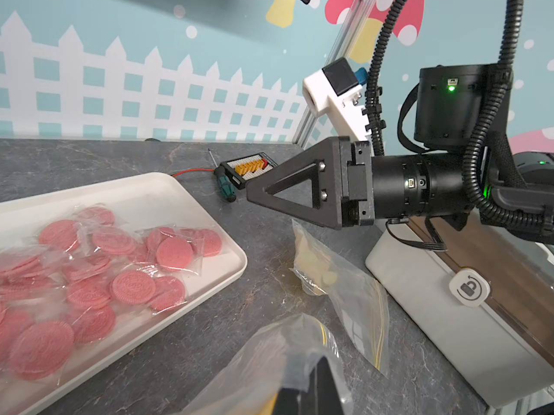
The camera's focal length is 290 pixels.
From the camera's point of view, is the point at (29,113) or the point at (83,249) farther away? Reply in plain English. I think the point at (29,113).
I want to know how far the point at (464,212) is from the camera. I need it in cm. Reply in plain English. Somewhere near 24.5 cm.
Which is closer to where the photo was taken from, the point at (227,79) or the point at (100,223)? Reply in plain English. The closer one is the point at (100,223).
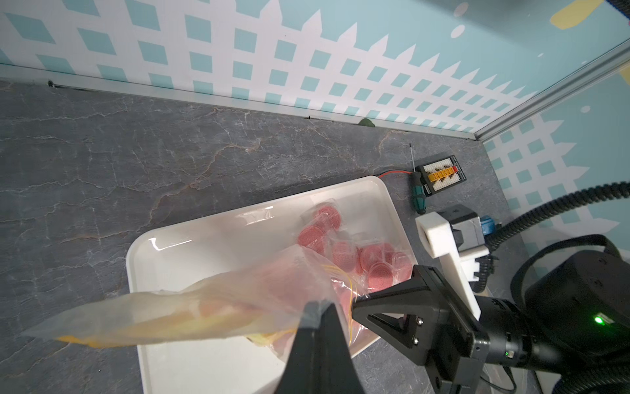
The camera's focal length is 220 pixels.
From the camera's point of view, is the point at (264,173) or the point at (178,254) farther away? Reply in plain English. I think the point at (264,173).
I want to know how far the point at (96,99) is from the camera. I need it in cm. Reply in plain English. Somewhere near 29.7 cm.
Which is closer to where the photo was taken from, the point at (495,179) or the point at (86,199)? Reply in plain English. The closer one is the point at (86,199).
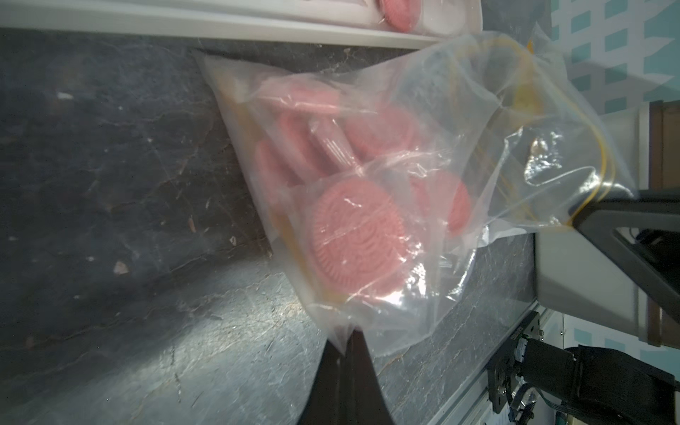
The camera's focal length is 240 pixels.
I want to know how far the point at (106,240) is from the camera. I need it in cm. Reply in plain English. Somewhere near 10.2 cm.
Which is closer to where the photo was taken from, the point at (105,171) or the point at (204,74)? Reply in plain English. The closer one is the point at (105,171).
